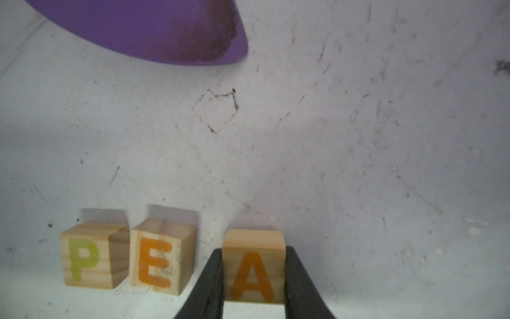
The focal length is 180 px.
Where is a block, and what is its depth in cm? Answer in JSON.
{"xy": [252, 276], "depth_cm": 8.3}
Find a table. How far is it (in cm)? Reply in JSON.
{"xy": [359, 165], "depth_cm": 9.2}
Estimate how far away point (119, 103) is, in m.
0.104
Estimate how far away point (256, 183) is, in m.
0.099
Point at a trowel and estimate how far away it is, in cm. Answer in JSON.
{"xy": [154, 30], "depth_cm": 8.0}
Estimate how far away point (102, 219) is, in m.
0.112
